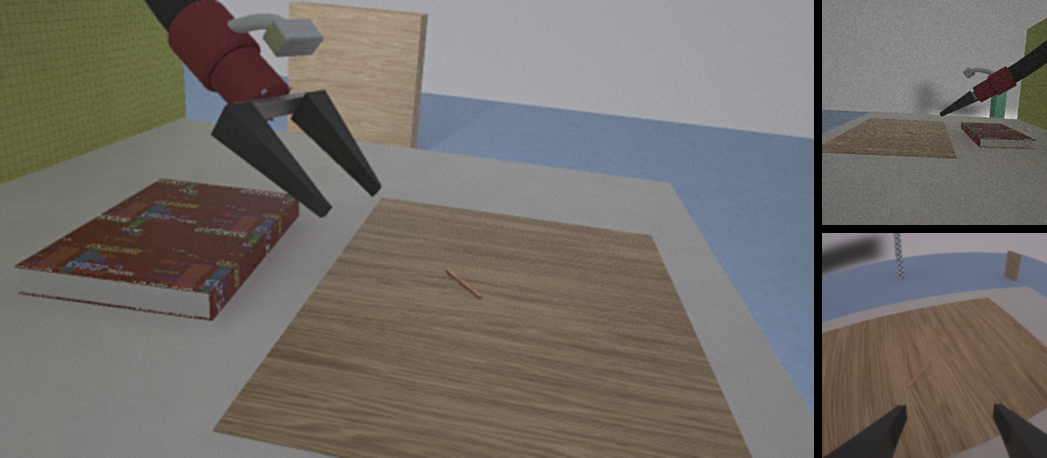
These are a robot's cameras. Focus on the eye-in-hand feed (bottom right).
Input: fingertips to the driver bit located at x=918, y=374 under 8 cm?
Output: No.
